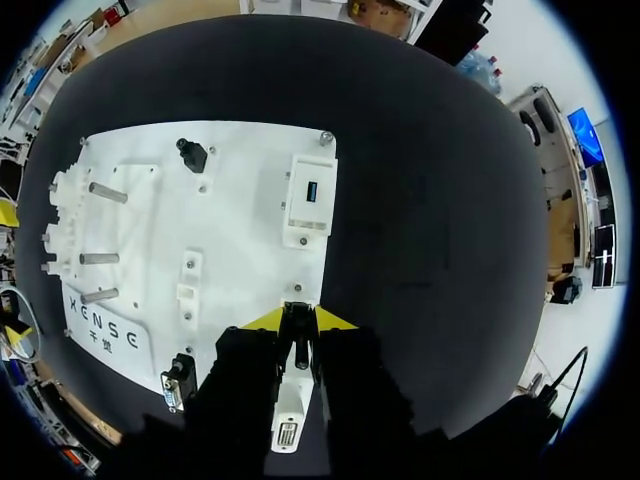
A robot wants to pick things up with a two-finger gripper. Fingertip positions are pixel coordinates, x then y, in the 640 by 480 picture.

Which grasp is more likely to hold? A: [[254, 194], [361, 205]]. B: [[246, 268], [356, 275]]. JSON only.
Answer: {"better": "A", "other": "misses"}

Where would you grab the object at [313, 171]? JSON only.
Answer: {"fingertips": [[270, 193], [345, 204]]}

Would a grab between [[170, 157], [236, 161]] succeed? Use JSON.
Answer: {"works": true}

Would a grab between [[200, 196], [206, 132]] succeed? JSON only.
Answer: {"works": true}

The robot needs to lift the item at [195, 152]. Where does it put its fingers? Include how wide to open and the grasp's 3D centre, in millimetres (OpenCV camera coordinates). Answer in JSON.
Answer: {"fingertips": [[181, 163], [220, 162]], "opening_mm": 31, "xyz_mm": [-73, -49, 124]}

